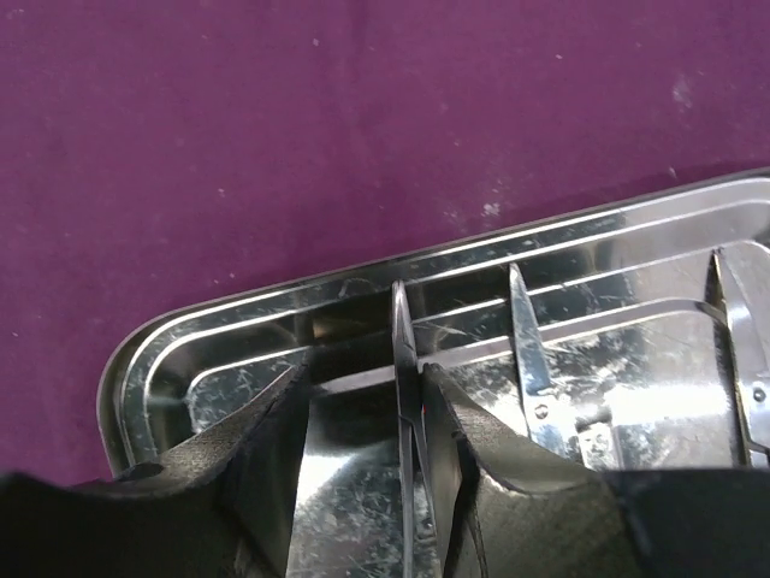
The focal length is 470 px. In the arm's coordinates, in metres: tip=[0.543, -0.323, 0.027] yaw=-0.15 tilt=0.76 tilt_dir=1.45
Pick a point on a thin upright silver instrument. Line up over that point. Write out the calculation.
Thin upright silver instrument: pixel (402, 351)
Where the gripper would land: (367, 367)
Gap right in the picture ≈ 0.011 m
Gap up in the picture ≈ 0.007 m
Picture right, in the arm's axes = (cos(yaw), sin(yaw)) = (cos(-0.15), sin(-0.15)) = (0.989, -0.149)
Picture up, in the arm's axes = (-sin(yaw), cos(yaw)) = (0.149, 0.989)
Move = gap right * picture right + gap up * picture up = 0.011 * (0.989, -0.149) + 0.007 * (0.149, 0.989) = (0.012, 0.005) m
New position = tip + move = (0.543, -0.323) + (0.012, 0.005) = (0.555, -0.318) m
Length of the move = sqrt(0.012^2 + 0.005^2) = 0.013 m
Lined up to begin with (within 0.02 m)? 0.013 < 0.02, so yes
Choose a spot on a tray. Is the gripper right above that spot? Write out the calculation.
Tray: pixel (242, 314)
Where the gripper would land: (367, 367)
Gap right in the picture ≈ -0.040 m
Gap up in the picture ≈ 0.017 m
Picture right, in the arm's axes = (cos(yaw), sin(yaw)) = (cos(-0.15), sin(-0.15)) = (0.989, -0.149)
Picture up, in the arm's axes = (-sin(yaw), cos(yaw)) = (0.149, 0.989)
Move = gap right * picture right + gap up * picture up = -0.040 * (0.989, -0.149) + 0.017 * (0.149, 0.989) = (-0.037, 0.023) m
New position = tip + move = (0.543, -0.323) + (-0.037, 0.023) = (0.506, -0.300) m
Length of the move = sqrt((-0.037)^2 + 0.023^2) = 0.044 m
Lined up (within 0.02 m)? 0.044 >= 0.02, so no
